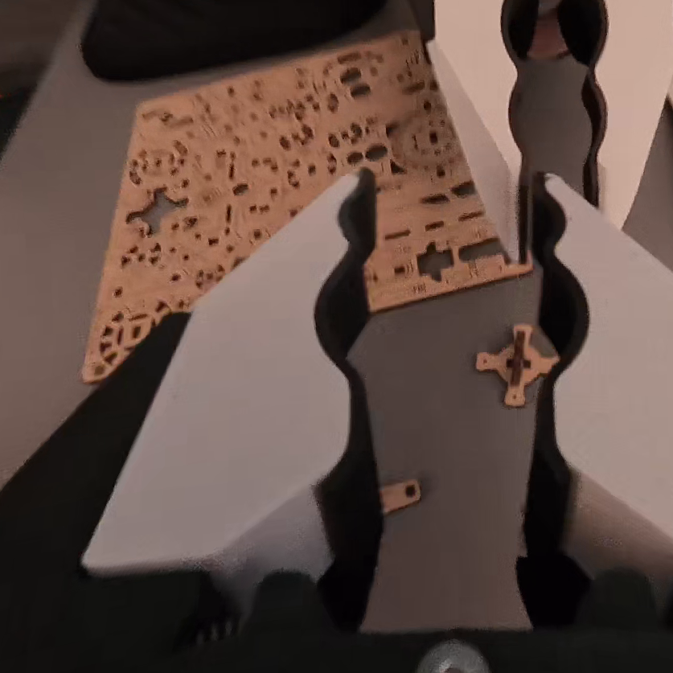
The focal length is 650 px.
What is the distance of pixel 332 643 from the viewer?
0.059 meters

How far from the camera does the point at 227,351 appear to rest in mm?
93

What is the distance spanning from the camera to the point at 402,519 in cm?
21.1

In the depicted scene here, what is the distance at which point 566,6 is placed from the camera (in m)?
0.176

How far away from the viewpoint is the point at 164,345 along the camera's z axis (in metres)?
0.096

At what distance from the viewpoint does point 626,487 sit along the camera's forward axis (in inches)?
2.67
